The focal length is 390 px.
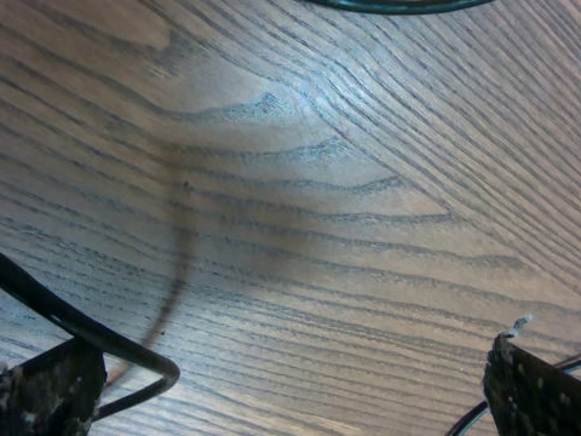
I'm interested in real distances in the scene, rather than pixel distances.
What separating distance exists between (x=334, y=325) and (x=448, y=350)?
0.068m

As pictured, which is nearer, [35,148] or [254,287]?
[35,148]

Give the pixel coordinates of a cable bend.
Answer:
(170,372)

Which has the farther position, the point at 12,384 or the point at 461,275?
the point at 461,275

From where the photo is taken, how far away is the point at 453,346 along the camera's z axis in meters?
0.201

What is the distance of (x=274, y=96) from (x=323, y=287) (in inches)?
3.26

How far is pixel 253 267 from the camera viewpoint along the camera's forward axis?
16.2 centimetres

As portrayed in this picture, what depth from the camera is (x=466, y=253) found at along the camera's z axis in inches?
7.18

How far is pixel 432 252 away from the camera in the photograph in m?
0.178

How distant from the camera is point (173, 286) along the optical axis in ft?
0.514

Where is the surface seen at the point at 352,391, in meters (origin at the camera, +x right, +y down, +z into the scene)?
(0.031, 0.087, 0.196)

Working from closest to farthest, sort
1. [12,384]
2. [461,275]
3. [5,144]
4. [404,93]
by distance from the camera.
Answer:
[12,384]
[5,144]
[404,93]
[461,275]

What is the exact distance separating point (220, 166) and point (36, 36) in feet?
0.221

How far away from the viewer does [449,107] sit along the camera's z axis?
0.156m

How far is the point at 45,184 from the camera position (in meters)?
0.134

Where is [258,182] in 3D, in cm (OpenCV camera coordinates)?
(-1.2, -1.4, 15.0)

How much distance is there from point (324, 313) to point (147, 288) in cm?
7.6

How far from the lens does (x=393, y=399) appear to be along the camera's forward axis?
20.4cm
